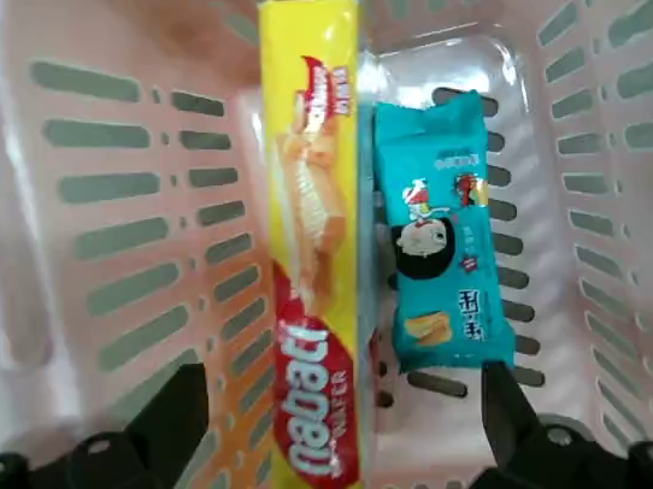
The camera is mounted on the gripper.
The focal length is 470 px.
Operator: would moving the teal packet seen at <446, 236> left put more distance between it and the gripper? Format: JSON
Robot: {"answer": false}
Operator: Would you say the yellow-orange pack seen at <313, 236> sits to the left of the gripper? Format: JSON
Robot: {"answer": true}
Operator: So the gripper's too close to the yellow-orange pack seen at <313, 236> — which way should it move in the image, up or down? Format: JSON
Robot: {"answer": "down"}
